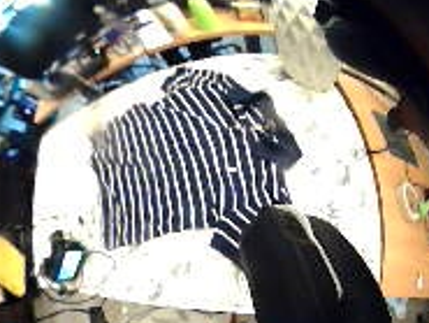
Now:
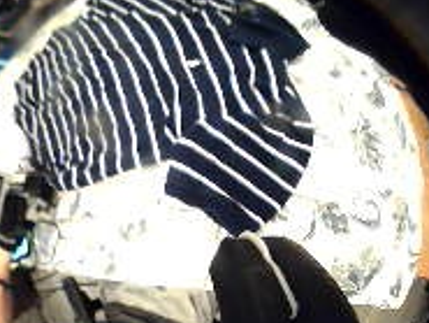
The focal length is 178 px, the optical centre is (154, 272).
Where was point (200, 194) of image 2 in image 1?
[231, 248]
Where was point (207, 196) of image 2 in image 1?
[235, 249]
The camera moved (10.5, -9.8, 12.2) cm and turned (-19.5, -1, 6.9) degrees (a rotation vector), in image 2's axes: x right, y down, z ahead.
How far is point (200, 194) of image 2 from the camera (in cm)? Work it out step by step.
In image 1: (231, 248)
Lens distortion: too large to triangulate
Estimated depth ≈ 21.5 cm
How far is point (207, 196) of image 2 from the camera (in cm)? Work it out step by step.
In image 1: (235, 249)
Lens distortion: too large to triangulate
Estimated depth ≈ 21.2 cm
